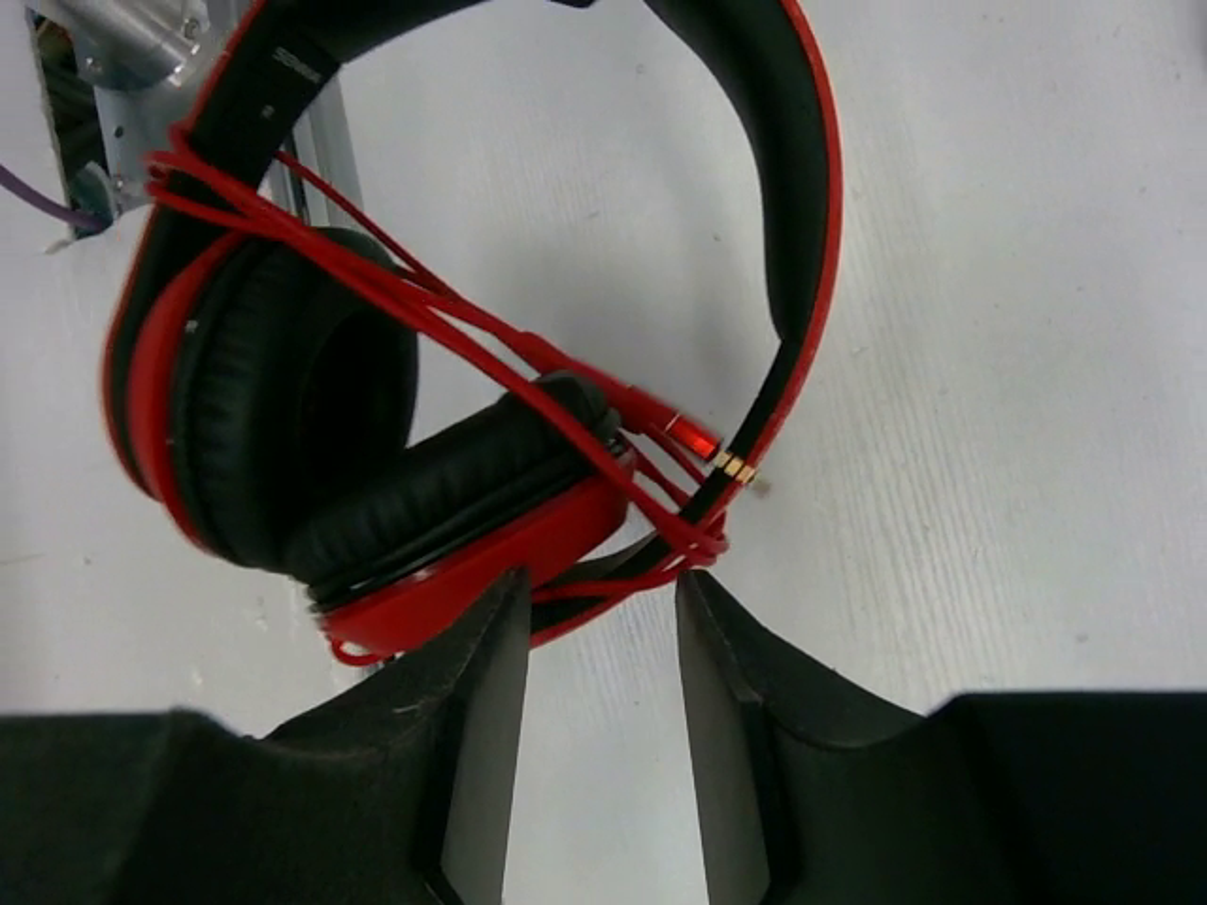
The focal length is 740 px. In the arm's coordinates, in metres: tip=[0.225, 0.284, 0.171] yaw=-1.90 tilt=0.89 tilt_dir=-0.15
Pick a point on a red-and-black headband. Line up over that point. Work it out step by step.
Red-and-black headband: pixel (291, 46)
Where the gripper would land: (624, 562)
Offset right in the picture ≈ -0.075 m
Offset up in the picture ≈ 0.121 m
Picture right, in the arm's axes = (cos(yaw), sin(yaw)) = (cos(-1.90), sin(-1.90)) = (-0.323, -0.946)
Picture up, in the arm's axes = (-sin(yaw), cos(yaw)) = (0.946, -0.323)
Move = offset right × picture right + offset up × picture up = -0.075 × (-0.323, -0.946) + 0.121 × (0.946, -0.323) = (0.139, 0.032) m
Goal = tip + move = (0.225, 0.284) + (0.139, 0.032) = (0.364, 0.316) m
Length of the move = √(0.139² + 0.032²) = 0.143 m
Lined up before moving (within 0.02 m)? 0.143 ≥ 0.02, so no
